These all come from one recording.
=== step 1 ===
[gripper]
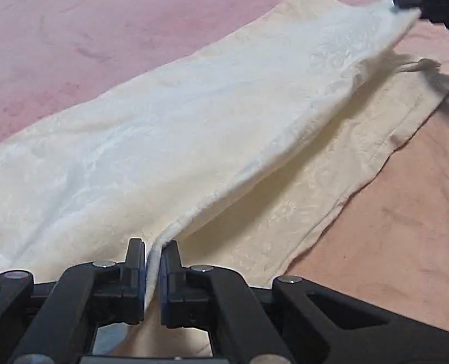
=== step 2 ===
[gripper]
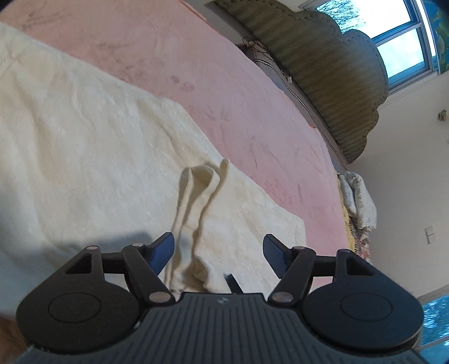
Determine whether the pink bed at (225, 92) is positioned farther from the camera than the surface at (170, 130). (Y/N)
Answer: Y
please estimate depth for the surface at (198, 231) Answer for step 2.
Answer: Roughly 20.7 cm
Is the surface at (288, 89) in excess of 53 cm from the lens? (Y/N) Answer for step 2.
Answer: Y
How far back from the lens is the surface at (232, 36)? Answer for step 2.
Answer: Roughly 111.8 cm
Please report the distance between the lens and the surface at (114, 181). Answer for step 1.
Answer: Roughly 17.9 cm
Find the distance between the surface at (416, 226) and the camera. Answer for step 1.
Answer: Roughly 20.4 cm
